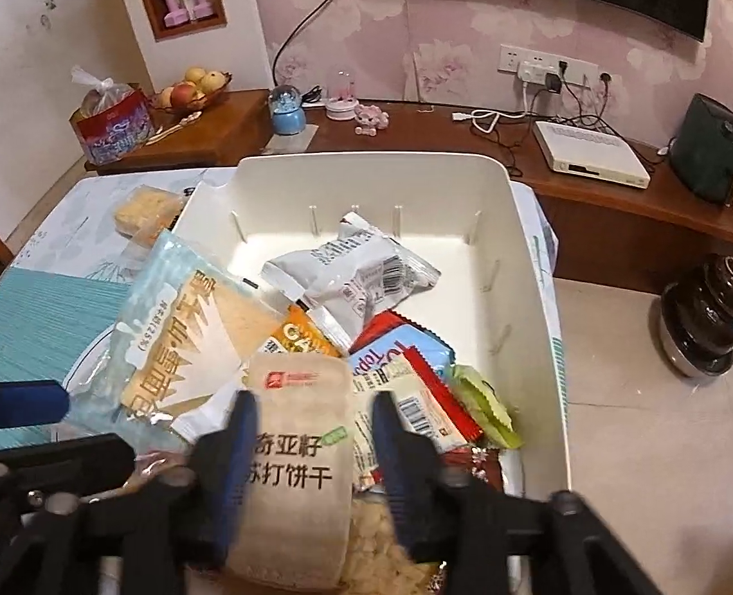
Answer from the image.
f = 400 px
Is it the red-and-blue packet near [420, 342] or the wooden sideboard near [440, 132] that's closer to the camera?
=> The red-and-blue packet.
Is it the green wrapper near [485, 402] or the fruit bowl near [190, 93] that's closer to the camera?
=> The green wrapper.
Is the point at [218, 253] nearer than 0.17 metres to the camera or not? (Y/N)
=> N.
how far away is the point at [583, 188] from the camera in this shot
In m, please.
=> 0.896 metres.
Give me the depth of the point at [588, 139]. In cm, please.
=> 97.1 centimetres.
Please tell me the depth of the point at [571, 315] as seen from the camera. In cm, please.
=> 110.3 centimetres.
